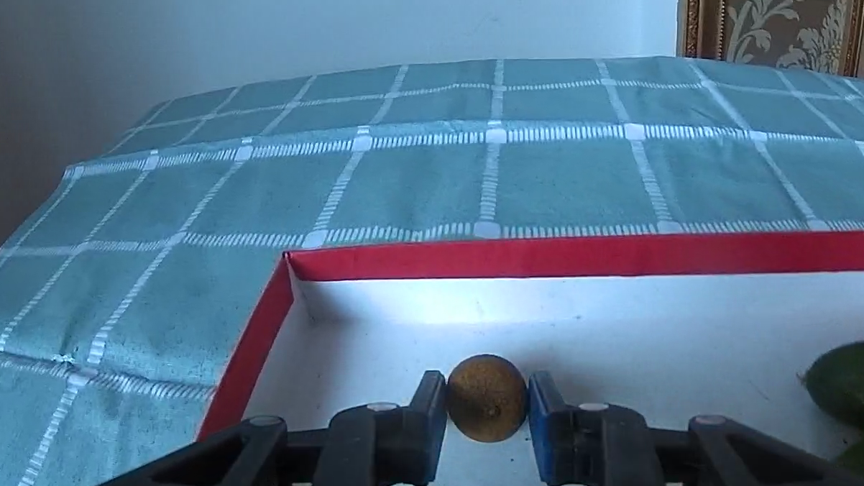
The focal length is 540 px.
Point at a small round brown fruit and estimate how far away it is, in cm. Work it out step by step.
Pixel: (487, 394)
Opposite edges: (487, 354), (487, 442)
Span in the image = 442 − 354 = 88 px
Actual span ≈ 2.5 cm
Depth = focal length × actual span ÷ span in the image = 540 × 2.5 ÷ 88 = 15.3 cm
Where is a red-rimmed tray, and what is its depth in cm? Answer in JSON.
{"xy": [614, 255], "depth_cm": 19.3}
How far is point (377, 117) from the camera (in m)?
0.388
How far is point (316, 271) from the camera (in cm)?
19.7
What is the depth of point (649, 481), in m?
0.074
